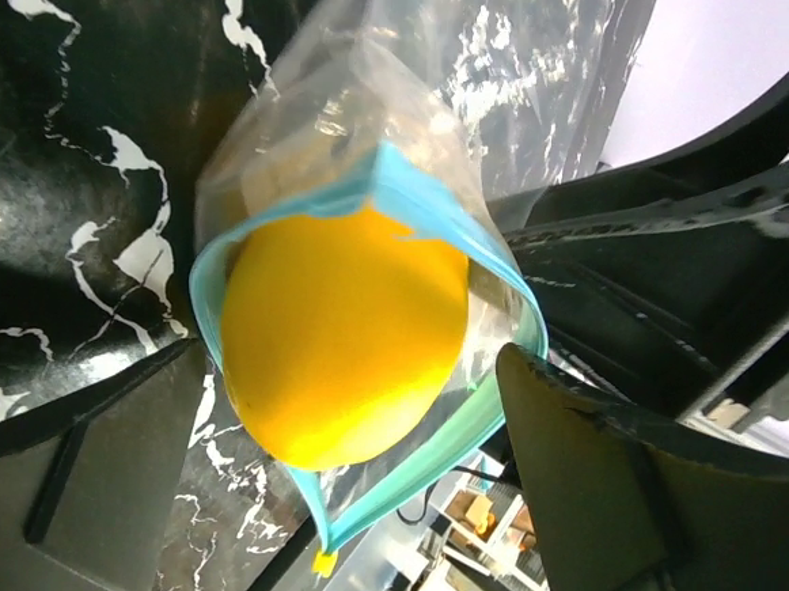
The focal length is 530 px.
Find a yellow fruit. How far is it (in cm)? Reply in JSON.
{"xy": [344, 311], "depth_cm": 12.6}
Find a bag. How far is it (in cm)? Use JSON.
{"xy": [428, 93], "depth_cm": 19.8}
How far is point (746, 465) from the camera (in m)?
0.07
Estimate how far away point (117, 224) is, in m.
0.12
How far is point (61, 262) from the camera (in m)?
0.11
